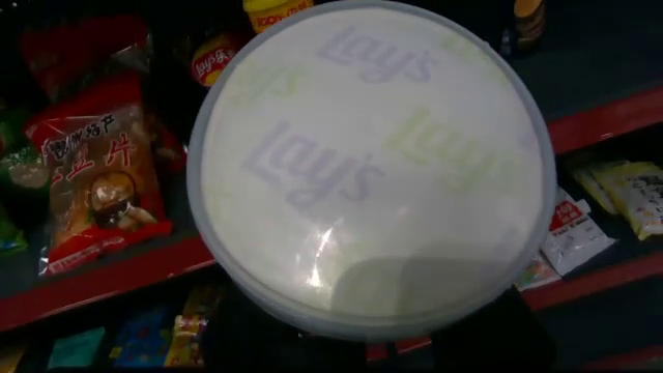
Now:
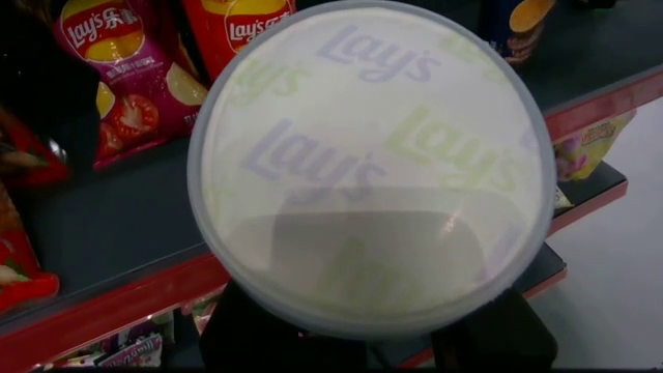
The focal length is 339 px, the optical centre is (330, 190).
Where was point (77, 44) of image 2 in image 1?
[200, 75]
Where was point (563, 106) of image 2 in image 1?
[609, 92]
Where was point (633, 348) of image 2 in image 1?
out of view
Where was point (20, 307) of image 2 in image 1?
[151, 238]
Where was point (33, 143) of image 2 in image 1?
[174, 144]
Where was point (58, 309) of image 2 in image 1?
[169, 241]
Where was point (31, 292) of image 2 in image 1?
[157, 229]
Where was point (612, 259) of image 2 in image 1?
out of view
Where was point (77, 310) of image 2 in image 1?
[179, 243]
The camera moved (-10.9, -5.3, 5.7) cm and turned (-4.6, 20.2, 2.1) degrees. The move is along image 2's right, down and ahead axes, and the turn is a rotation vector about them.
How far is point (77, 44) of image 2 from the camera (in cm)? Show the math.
Match in image 1: (200, 75)
Lens distortion: small
Without the rotation = (200, 75) rotated by (4.6, -20.2, -2.1) degrees = (18, 19)
Shift in x = 18 - 77 = -59 px
Pixels from centre = 18 - 330 = -312 px
Depth = (focal length * move right - pixels from centre * move ahead) / shift = (339 * (-10.9) - (-312) * 5.7) / (-59) = (-3695.1 - (-1778.4)) / (-59) = -1916.7 / (-59) = 32.5 cm
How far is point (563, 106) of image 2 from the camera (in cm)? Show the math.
Match in image 1: (609, 92)
Lens distortion: small
Without the rotation = (609, 92) rotated by (4.6, -20.2, -2.1) degrees = (449, 76)
Shift in x = 449 - 563 = -114 px
Pixels from centre = 449 - 330 = 119 px
Depth = (focal length * move right - pixels from centre * move ahead) / shift = (339 * (-10.9) - 119 * 5.7) / (-114) = (-3695.1 - 678.3) / (-114) = -4373.4 / (-114) = 38.4 cm
